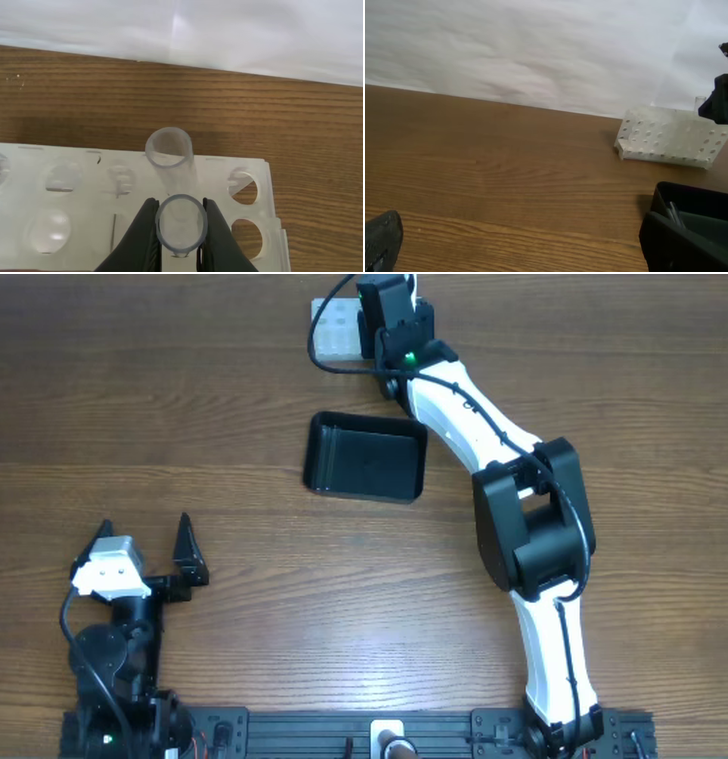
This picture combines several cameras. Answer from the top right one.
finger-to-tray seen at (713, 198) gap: 376 millimeters
